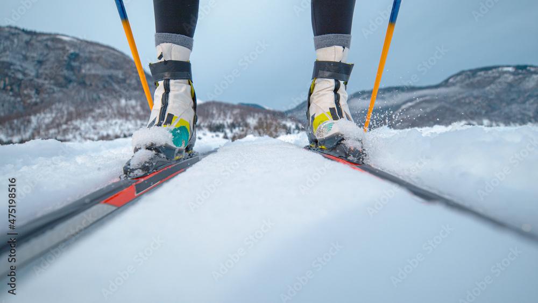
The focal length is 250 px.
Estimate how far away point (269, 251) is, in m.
0.227
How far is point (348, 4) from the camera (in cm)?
55.9
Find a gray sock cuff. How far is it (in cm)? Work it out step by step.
Location: (174, 40)
Edge pixels: (155, 36), (192, 42)
Span in pixels = √((192 - 155)² + (42 - 36)²) = 37 px
Physical span ≈ 8.0 cm
Depth = focal length · physical span / span in pixels = 250 · 8.0 / 37 = 54.1 cm
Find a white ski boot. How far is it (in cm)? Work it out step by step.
Location: (167, 114)
Edge pixels: (154, 170), (182, 46)
Span in pixels = √((182 - 154)² + (170 - 46)²) = 127 px
Physical span ≈ 27.2 cm
Depth = focal length · physical span / span in pixels = 250 · 27.2 / 127 = 53.5 cm
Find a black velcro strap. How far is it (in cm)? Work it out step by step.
Location: (170, 70)
Edge pixels: (150, 70), (191, 70)
Span in pixels = 191 - 150 = 41 px
Physical span ≈ 8.8 cm
Depth = focal length · physical span / span in pixels = 250 · 8.8 / 41 = 53.7 cm
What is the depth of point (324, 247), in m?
0.229
